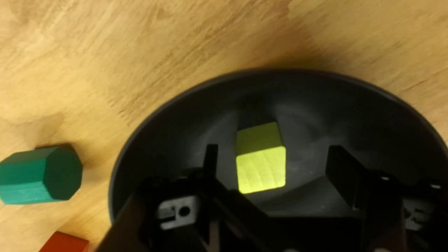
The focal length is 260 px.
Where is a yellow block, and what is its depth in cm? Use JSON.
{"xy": [260, 169], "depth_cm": 14.6}
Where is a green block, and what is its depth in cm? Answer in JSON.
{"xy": [27, 178], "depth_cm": 16.9}
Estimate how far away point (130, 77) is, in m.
0.17
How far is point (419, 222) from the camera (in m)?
0.11
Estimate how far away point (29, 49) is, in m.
0.17
